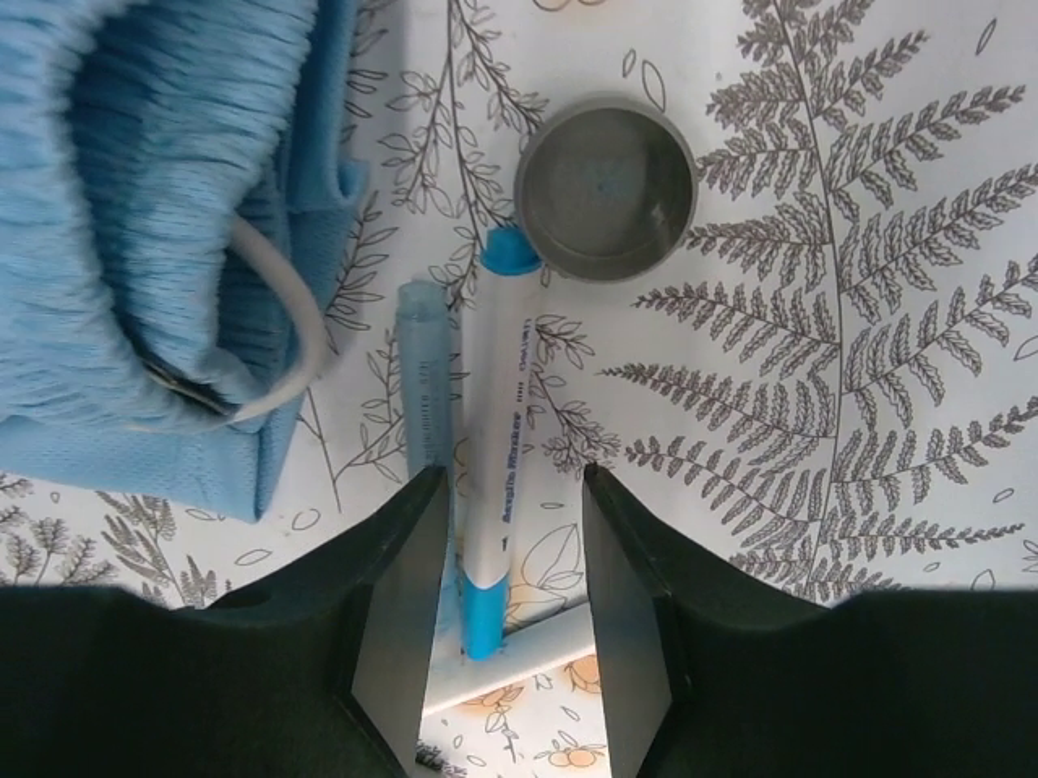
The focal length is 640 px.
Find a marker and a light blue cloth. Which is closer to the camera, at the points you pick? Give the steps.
Marker: at (510, 279), depth ≈ 12.5 cm
Light blue cloth: at (159, 117), depth ≈ 8.7 cm
Depths: 8.7 < 12.5
Answer: light blue cloth
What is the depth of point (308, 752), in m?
0.062
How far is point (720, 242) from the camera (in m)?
0.130
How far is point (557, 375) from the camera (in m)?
0.148
